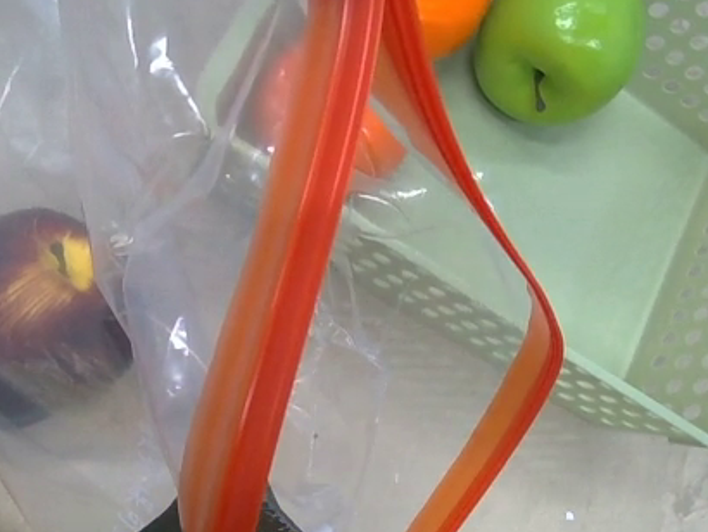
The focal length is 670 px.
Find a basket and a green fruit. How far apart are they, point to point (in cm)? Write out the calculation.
Basket: at (676, 278), depth ≈ 38.8 cm
Green fruit: at (560, 33), depth ≈ 31.1 cm
Gap across the image ≈ 14.7 cm
Depth gap = 38.8 - 31.1 = 7.7 cm
Distance = √(gap across the image² + depth gap²) = √(14.7² + 7.7²) = 16.6 cm
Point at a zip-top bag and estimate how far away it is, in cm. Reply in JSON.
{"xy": [2, 125], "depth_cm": 30.8}
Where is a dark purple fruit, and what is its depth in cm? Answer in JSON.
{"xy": [30, 315], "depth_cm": 25.7}
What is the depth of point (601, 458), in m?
0.382
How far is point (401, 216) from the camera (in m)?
0.355
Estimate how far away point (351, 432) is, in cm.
34.4
